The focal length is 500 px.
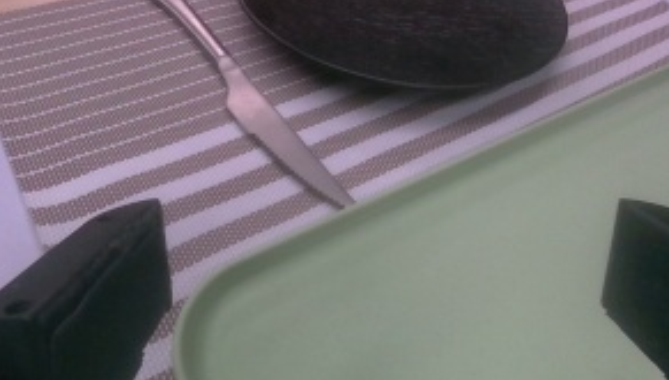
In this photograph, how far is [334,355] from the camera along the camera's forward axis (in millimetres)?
180

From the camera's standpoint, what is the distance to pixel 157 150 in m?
0.237

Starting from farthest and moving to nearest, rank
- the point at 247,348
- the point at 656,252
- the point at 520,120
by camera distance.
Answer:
the point at 520,120, the point at 247,348, the point at 656,252

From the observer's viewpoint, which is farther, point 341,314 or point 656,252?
point 341,314

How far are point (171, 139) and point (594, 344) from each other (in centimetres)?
20.5

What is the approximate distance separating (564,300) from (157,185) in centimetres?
18.0

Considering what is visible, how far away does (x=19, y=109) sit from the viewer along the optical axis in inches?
9.67

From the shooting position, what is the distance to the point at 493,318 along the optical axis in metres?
0.194

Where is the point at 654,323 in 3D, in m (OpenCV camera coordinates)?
(0.053, 0.022, 0.081)

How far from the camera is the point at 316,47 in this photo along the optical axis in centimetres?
27.0

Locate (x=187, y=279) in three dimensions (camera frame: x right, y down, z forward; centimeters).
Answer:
(-5.8, 3.5, 19.6)

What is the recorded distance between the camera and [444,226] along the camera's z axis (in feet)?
0.720

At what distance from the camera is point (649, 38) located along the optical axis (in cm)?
34.4

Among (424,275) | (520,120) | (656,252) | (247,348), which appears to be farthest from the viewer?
(520,120)

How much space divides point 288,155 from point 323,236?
0.170ft

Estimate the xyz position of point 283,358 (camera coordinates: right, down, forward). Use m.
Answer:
(-0.018, 0.060, 0.177)

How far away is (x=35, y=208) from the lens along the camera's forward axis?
210mm

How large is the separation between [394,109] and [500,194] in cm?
7.4

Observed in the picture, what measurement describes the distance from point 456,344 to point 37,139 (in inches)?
8.18

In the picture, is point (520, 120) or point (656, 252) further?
point (520, 120)

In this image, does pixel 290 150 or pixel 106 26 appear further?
pixel 106 26

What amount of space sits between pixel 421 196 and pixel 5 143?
193mm

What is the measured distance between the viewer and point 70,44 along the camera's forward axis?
28.2 centimetres
